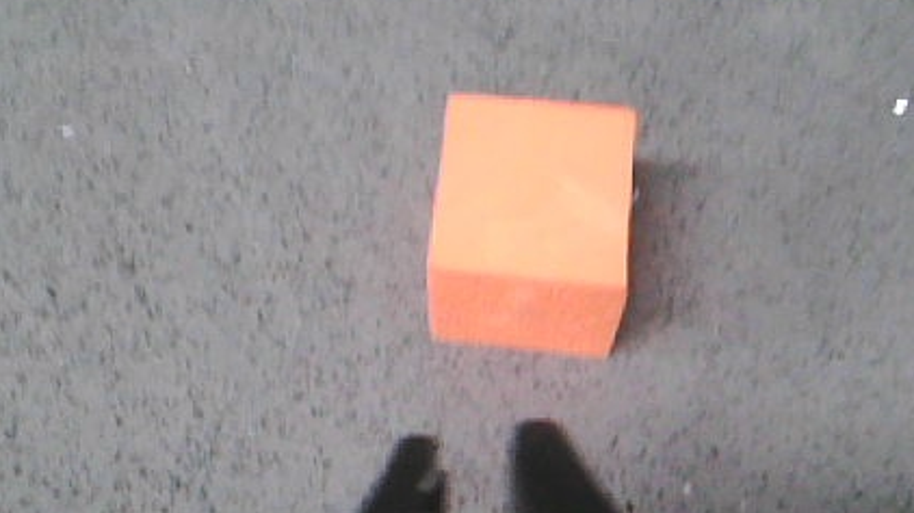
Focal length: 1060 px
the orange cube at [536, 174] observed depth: 32.0 centimetres.
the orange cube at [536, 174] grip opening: 5.6 centimetres.
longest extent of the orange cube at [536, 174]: 8.0 centimetres.
